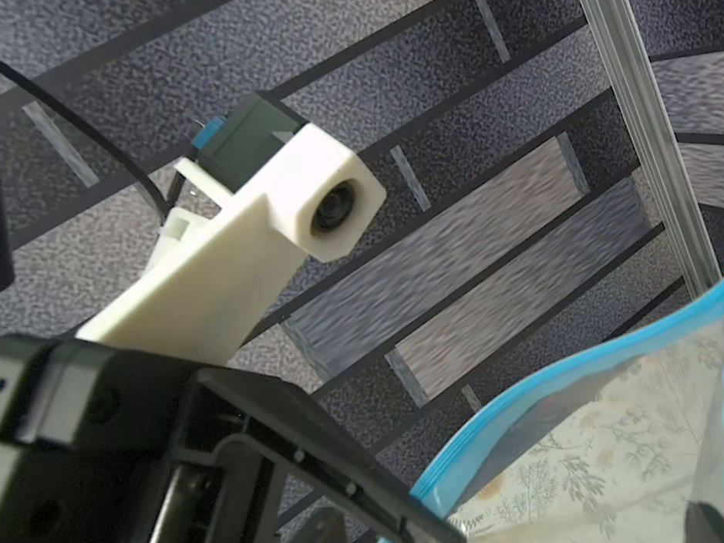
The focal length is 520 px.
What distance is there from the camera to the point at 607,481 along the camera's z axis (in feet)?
1.554

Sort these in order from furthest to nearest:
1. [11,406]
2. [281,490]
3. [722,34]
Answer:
[722,34]
[281,490]
[11,406]

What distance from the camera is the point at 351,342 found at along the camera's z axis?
58.1 centimetres

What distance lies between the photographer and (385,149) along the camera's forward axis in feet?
1.752

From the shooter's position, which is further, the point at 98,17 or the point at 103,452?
the point at 98,17

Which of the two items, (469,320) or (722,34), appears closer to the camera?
(722,34)

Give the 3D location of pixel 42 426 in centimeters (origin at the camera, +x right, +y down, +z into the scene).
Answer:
(-6.4, 3.0, 13.5)

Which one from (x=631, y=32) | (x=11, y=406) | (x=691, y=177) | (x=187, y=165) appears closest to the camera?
(x=11, y=406)

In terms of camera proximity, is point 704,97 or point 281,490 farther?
point 704,97

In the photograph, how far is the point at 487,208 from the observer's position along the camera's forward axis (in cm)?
56.7

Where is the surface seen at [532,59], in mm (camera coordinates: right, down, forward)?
(185, -217, 530)

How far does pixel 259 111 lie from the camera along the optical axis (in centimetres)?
18.0

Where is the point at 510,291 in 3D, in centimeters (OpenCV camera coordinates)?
(17.7, 2.3, 59.5)

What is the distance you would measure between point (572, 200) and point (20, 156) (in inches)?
20.37

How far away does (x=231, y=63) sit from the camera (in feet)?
1.637

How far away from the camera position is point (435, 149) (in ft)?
1.774

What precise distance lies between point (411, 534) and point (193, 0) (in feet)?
1.530

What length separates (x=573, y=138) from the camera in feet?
1.839

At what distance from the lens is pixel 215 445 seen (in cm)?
14.9

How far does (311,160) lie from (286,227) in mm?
20

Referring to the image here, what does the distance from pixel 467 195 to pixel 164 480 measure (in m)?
0.460

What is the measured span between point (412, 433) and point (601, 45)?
1.552 feet

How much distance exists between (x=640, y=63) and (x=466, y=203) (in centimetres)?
25.2
